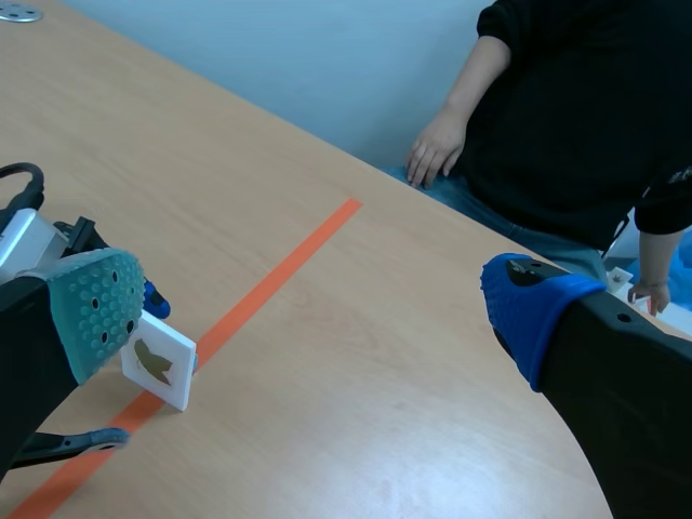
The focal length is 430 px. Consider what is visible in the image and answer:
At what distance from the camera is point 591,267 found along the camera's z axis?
83.7cm

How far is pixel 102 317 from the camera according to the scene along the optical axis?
99 millimetres

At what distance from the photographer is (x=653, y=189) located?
29.58 inches

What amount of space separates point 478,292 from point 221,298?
301 mm

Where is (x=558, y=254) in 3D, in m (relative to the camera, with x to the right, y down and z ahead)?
(0.405, -0.005, 0.830)

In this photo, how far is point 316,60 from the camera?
1.006 meters

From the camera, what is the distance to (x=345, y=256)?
1.645 ft

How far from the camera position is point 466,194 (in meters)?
0.860

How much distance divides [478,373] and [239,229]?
305mm

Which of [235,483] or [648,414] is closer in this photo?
[648,414]

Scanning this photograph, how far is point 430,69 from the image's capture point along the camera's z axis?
1004 mm

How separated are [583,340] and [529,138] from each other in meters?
0.765

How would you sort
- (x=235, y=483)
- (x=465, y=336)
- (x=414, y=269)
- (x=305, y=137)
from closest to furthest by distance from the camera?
(x=235, y=483) → (x=465, y=336) → (x=414, y=269) → (x=305, y=137)

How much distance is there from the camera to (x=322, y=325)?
1.396 ft

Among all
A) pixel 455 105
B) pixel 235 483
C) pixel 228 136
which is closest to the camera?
pixel 235 483

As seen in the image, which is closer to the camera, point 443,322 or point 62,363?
point 62,363

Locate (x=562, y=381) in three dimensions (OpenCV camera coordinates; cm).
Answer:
(4.3, 2.5, 8.5)

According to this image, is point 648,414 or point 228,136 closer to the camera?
point 648,414

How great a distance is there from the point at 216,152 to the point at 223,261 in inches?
7.82

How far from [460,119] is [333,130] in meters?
0.435

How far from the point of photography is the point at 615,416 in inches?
2.79

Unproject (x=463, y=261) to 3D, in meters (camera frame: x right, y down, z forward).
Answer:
(0.143, 0.005, 0.552)

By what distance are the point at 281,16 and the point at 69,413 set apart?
89.7cm
